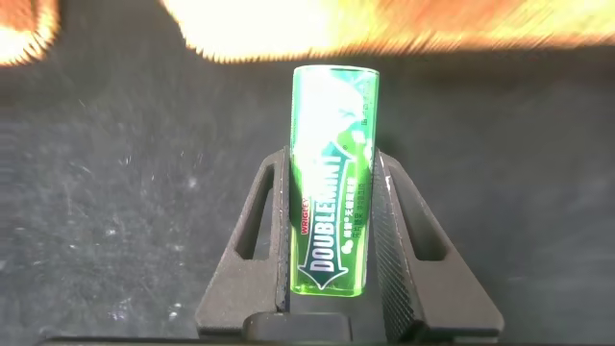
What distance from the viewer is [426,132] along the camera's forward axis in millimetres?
175

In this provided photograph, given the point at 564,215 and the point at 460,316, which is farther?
the point at 564,215

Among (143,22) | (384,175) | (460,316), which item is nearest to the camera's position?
(460,316)

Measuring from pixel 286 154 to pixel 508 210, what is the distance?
0.138 meters

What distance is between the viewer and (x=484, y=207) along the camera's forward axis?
176 mm

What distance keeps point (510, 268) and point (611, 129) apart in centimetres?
9.8

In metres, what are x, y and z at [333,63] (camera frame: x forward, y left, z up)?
(0.172, -0.016, 0.062)

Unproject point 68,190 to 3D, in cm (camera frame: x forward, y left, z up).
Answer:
(17.4, 13.3, -0.8)

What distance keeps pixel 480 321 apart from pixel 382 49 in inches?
5.76

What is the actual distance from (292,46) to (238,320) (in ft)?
0.475

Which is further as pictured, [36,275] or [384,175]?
[36,275]

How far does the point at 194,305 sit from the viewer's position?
0.573 feet

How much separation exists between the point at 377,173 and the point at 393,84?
7.9cm

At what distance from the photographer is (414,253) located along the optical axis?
90 mm

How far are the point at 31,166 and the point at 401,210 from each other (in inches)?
7.88

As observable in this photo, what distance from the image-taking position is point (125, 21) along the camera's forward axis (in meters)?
0.171

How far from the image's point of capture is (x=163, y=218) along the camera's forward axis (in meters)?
0.174

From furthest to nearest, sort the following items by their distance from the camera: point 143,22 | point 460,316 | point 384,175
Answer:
point 143,22, point 384,175, point 460,316

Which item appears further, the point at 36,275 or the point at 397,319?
the point at 36,275

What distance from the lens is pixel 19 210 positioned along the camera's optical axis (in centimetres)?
17.3

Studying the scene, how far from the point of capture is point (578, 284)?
0.178 m

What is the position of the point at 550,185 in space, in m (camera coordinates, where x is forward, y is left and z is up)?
(0.176, -0.140, -0.005)

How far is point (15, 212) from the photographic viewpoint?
0.173 m
